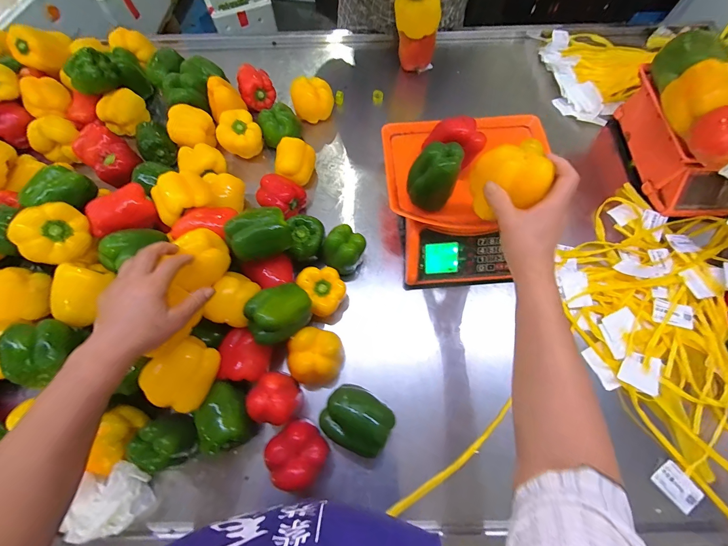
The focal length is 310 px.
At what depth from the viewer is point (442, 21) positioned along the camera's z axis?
824 millimetres

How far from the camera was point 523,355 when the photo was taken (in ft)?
1.17

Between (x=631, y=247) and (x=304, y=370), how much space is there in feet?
2.18

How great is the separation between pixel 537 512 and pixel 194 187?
2.012 ft

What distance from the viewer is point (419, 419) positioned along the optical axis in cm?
87.7

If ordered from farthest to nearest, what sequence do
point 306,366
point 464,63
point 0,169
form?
point 464,63 > point 0,169 > point 306,366

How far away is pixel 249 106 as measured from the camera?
2.460 feet

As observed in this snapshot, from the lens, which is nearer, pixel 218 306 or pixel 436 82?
pixel 218 306

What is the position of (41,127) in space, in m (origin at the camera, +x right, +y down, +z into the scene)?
(-0.664, -0.299, 0.646)

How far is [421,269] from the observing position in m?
0.56

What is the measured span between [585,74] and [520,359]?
2.665 ft

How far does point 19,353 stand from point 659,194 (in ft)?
3.69

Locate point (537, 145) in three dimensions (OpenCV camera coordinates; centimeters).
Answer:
(20.7, -15.2, 37.6)

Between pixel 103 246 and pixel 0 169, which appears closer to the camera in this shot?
pixel 103 246

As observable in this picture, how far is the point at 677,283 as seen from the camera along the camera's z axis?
22.36 inches

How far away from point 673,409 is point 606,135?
24.86 inches

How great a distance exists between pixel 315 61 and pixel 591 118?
2.259 feet

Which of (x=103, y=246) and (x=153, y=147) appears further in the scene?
(x=153, y=147)

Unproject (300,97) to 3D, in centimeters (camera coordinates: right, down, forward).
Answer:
(-14.3, -39.5, 70.8)

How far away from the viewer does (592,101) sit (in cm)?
74.2

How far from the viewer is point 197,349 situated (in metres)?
0.43

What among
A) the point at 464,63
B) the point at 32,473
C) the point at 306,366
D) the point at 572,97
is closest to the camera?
the point at 32,473

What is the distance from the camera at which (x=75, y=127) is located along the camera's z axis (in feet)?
2.28
